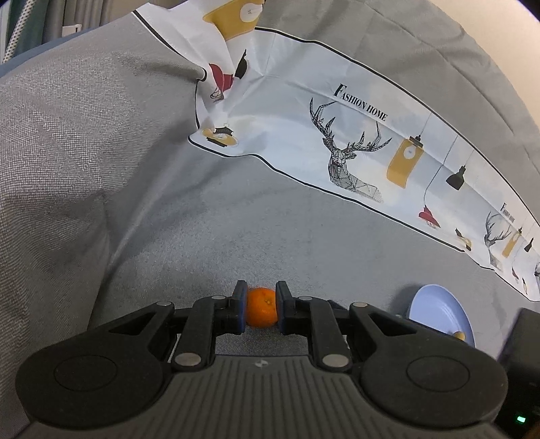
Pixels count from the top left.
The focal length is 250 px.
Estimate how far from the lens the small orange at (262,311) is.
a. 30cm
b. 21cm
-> b
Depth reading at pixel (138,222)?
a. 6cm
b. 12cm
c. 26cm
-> c
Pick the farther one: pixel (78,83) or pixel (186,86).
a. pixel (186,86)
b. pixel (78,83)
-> a
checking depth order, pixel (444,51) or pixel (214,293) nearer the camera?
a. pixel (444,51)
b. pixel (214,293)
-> b
